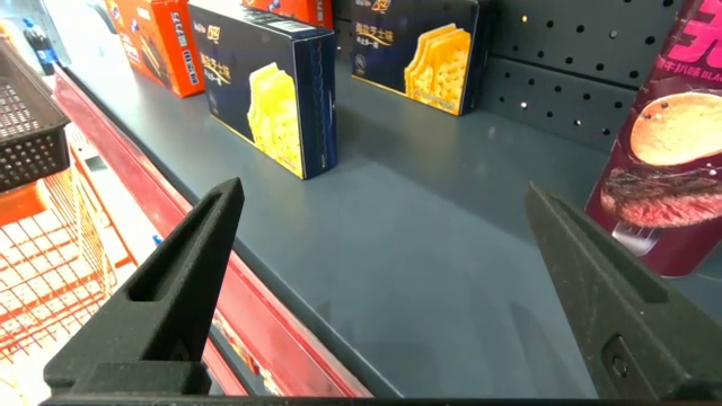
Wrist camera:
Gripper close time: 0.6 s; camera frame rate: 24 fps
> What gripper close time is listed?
0.6 s
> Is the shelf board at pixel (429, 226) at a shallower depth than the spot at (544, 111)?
Yes
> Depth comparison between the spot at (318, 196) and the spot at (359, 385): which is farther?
The spot at (318, 196)
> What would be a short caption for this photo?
Gripper over a shelf of packaged foods
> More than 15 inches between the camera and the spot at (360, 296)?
No
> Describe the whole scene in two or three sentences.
A gripper with two dark jaws reaches over a grey store shelf that has a perforated back panel and a red front edge. Dark boxes with yellow food pictured on them and orange-red boxes stand toward the back, and a maroon package showing meat is on the right. An orange wire cart and a dark plastic basket are at the left.
